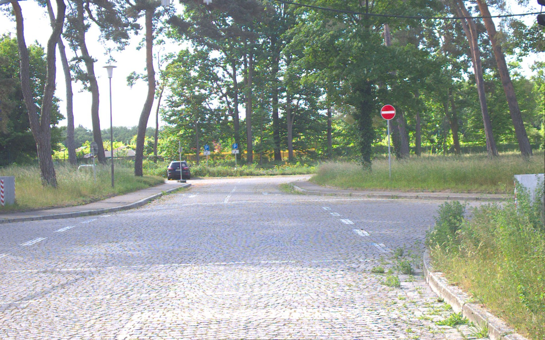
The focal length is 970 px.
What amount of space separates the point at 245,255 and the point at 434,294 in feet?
14.9

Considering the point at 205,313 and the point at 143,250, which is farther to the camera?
the point at 143,250

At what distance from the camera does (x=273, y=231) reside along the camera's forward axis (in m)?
19.0

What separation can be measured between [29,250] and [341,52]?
27.3m

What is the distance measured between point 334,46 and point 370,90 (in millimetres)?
2613

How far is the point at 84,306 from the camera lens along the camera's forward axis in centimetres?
1007

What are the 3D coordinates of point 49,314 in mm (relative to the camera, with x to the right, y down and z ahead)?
(-2186, 1459, 9622)

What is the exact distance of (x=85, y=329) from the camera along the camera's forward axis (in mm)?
8698

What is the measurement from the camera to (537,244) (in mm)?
9645

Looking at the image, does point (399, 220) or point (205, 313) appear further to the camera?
point (399, 220)

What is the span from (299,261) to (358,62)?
96.8ft

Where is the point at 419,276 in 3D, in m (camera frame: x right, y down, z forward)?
(1.85, 1.36, 12.10)

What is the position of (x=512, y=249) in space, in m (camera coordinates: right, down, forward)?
(2.40, 0.81, 9.64)

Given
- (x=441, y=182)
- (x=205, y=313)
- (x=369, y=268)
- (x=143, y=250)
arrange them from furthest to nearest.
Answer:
(x=441, y=182)
(x=143, y=250)
(x=369, y=268)
(x=205, y=313)

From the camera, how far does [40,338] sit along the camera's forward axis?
330 inches

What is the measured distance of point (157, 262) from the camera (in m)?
14.0

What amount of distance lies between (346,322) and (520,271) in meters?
1.65

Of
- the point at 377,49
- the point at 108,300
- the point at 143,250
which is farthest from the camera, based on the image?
the point at 377,49

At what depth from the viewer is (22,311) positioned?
32.8ft

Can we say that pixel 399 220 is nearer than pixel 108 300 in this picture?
No

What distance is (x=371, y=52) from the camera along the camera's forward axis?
3990 centimetres

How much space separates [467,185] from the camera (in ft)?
113

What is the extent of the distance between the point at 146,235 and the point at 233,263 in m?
5.56
